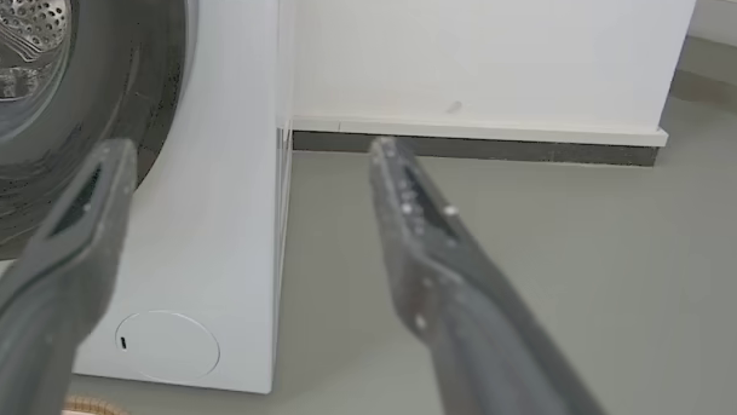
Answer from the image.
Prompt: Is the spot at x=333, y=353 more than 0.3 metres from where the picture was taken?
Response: yep

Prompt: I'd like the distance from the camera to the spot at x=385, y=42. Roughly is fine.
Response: Around 107 centimetres.

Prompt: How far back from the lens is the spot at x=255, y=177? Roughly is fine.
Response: About 52 centimetres from the camera.

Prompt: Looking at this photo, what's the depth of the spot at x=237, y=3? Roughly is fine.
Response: Somewhere near 43 centimetres.

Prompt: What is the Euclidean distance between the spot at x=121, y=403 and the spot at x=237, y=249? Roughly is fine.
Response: I get 26 centimetres.

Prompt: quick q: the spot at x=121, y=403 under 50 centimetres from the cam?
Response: nope

